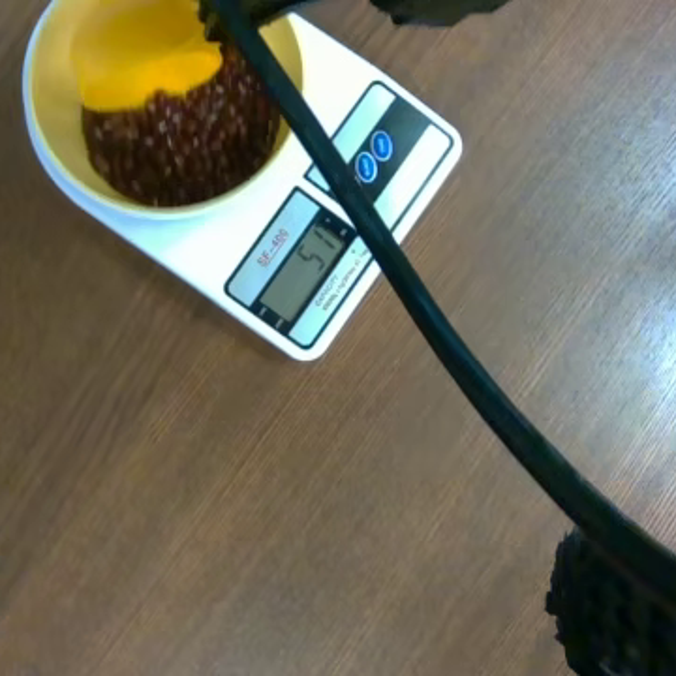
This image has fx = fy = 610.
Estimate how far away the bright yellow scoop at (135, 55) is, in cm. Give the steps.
True span ≈ 6.5 cm
Endpoints: (72, 55), (220, 55)
Span in the image = 220 - 72 = 148 px
Distance = focal length * true span / span in the image = 610 * 6.5 / 148 = 26.8 cm
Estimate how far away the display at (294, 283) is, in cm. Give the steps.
True span ≈ 5.3 cm
Endpoints: (274, 312), (332, 231)
Span in the image = sqrt((332 - 274)^2 + (312 - 231)^2) = 100 px
Distance = focal length * true span / span in the image = 610 * 5.3 / 100 = 32.3 cm
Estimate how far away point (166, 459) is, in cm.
32.7
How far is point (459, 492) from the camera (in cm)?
32.7
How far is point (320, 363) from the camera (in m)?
0.333
